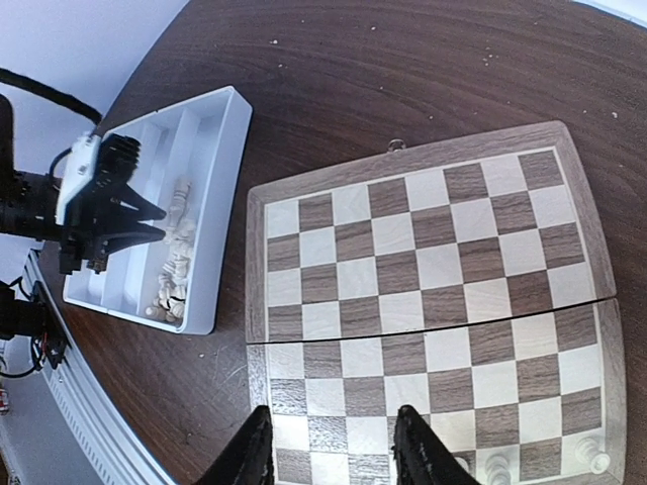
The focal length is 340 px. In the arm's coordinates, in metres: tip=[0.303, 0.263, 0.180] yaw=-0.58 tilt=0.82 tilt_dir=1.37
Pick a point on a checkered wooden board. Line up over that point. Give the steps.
Checkered wooden board: pixel (470, 241)
Going straight down, the gripper lands at: (412, 381)
Error right in the picture ≈ 0.048 m
Error up in the picture ≈ 0.094 m
Picture right, in the arm's axes = (cos(yaw), sin(yaw)) = (cos(-0.58), sin(-0.58)) = (0.836, -0.548)
Picture up, in the arm's axes = (-sin(yaw), cos(yaw)) = (0.548, 0.836)
Move = error right × picture right + error up × picture up = 0.048 × (0.836, -0.548) + 0.094 × (0.548, 0.836) = (0.092, 0.052) m
Target = tip + move = (0.303, 0.263) + (0.092, 0.052) = (0.395, 0.315) m
Length of the move = √(0.092² + 0.052²) = 0.106 m
Lined up already (within 0.02 m)? 0.106 ≥ 0.02, so no
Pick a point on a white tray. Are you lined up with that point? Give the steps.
White tray: pixel (192, 138)
Going straight down, the gripper lands at: (412, 381)
Error right in the picture ≈ -0.244 m
Error up in the picture ≈ 0.276 m
Picture right, in the arm's axes = (cos(yaw), sin(yaw)) = (cos(-0.58), sin(-0.58)) = (0.836, -0.548)
Picture up, in the arm's axes = (-sin(yaw), cos(yaw)) = (0.548, 0.836)
Move = error right × picture right + error up × picture up = -0.244 × (0.836, -0.548) + 0.276 × (0.548, 0.836) = (-0.053, 0.364) m
Target = tip + move = (0.303, 0.263) + (-0.053, 0.364) = (0.250, 0.627) m
Length of the move = √((-0.053)² + 0.364²) = 0.368 m
Lined up (within 0.02 m)? 0.368 ≥ 0.02, so no
